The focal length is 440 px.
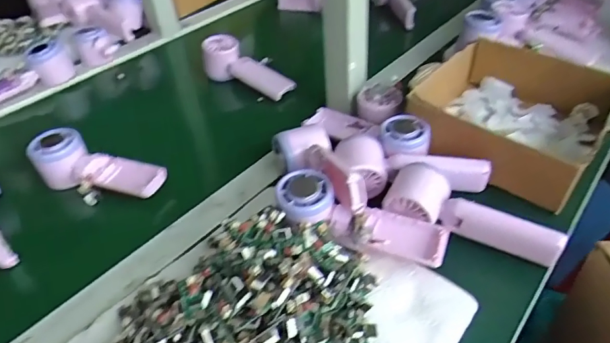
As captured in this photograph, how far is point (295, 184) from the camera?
1.399 feet

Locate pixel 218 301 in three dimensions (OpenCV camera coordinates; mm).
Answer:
(-65, 99, 338)

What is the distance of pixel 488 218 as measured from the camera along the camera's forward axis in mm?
411

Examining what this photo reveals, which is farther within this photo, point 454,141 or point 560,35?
point 560,35

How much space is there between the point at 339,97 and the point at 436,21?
482 mm

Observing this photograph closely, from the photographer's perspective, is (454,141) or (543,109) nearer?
(454,141)

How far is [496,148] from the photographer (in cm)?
47.0

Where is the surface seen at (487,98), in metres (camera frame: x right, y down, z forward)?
(0.253, -0.101, 0.596)

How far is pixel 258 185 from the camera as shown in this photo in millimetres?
499

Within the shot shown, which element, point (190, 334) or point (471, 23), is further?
point (471, 23)

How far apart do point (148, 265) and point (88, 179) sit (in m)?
0.144

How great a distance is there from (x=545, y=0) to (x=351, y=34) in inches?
14.76

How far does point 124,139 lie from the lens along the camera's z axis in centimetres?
82.4

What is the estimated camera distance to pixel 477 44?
60.1 cm

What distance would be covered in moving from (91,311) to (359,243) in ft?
0.843

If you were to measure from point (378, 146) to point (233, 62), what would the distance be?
0.304m

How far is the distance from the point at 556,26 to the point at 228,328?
626 mm

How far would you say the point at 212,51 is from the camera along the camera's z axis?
26.59 inches

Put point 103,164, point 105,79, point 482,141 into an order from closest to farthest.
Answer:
point 482,141 < point 103,164 < point 105,79

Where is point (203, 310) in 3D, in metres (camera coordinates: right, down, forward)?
(-0.076, 0.104, 0.335)

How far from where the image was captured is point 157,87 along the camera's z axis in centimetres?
84.3

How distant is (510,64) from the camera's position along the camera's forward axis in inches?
23.07

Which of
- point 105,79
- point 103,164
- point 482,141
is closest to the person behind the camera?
point 482,141
